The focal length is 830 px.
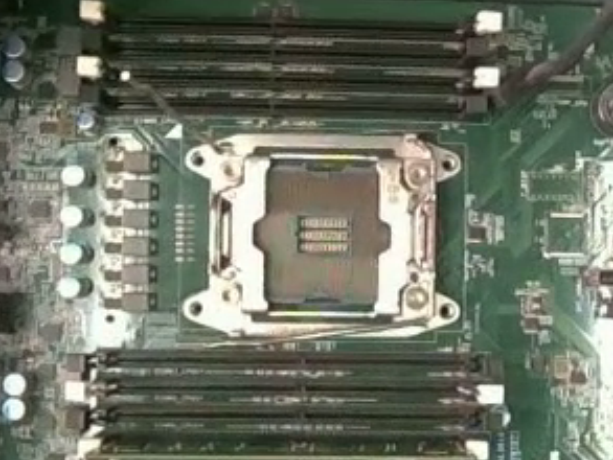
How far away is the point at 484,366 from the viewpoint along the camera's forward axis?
299 mm

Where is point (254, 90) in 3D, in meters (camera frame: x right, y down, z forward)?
(-0.019, -0.052, 0.318)

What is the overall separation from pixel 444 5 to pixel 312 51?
2.12 inches

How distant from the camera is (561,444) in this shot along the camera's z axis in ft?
1.000

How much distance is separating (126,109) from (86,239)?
2.00 inches

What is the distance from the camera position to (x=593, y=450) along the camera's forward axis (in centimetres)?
30.4

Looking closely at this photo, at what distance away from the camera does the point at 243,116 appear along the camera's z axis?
318 millimetres

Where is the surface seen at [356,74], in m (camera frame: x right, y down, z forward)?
(0.020, -0.059, 0.315)

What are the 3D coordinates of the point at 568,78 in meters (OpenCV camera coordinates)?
(0.101, -0.059, 0.314)

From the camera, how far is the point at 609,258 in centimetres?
30.9

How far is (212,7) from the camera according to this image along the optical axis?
32.2cm

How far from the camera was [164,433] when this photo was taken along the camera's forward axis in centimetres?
31.0

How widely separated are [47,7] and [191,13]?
54mm

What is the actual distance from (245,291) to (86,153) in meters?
0.079

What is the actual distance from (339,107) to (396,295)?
74mm

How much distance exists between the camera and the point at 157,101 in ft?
1.041

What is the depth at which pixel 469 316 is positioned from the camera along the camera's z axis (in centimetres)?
31.0

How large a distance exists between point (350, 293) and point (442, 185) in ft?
0.179
